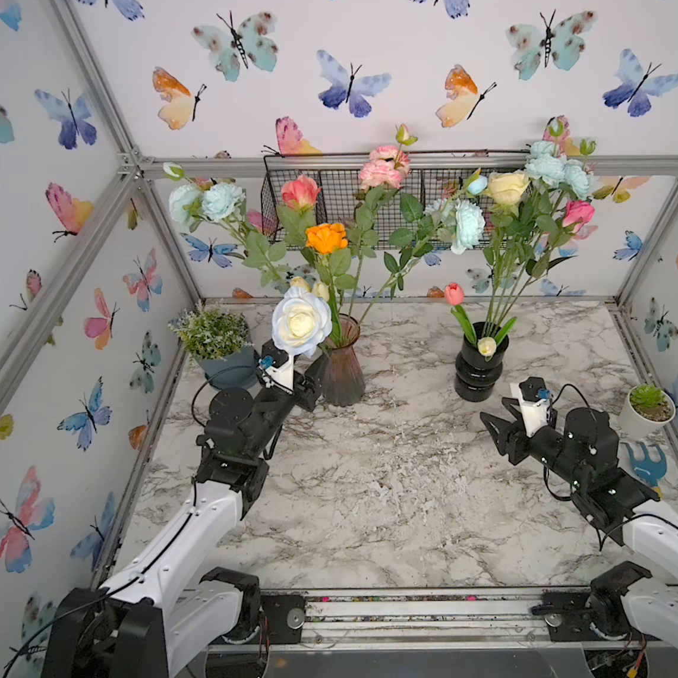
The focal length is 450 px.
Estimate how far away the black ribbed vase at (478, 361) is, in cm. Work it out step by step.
Endpoints: (457, 354), (499, 368)
True size ≈ 9.5 cm
Size in pixels = √((499 − 457)² + (368 − 354)²) = 44 px
Distance = focal length × true size ÷ size in pixels = 450 × 9.5 ÷ 44 = 97.2 cm
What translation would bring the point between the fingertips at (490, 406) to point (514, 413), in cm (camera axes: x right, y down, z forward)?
4.2, 1.2, -0.5
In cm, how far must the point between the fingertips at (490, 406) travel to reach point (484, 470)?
19.1
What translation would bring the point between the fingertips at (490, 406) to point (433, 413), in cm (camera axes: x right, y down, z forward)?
-8.3, 4.5, 20.1
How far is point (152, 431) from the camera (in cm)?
103.6
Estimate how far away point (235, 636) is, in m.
0.683
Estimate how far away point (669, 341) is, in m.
1.082
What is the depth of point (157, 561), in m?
0.465
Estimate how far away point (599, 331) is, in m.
1.164
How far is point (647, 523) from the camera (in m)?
0.552
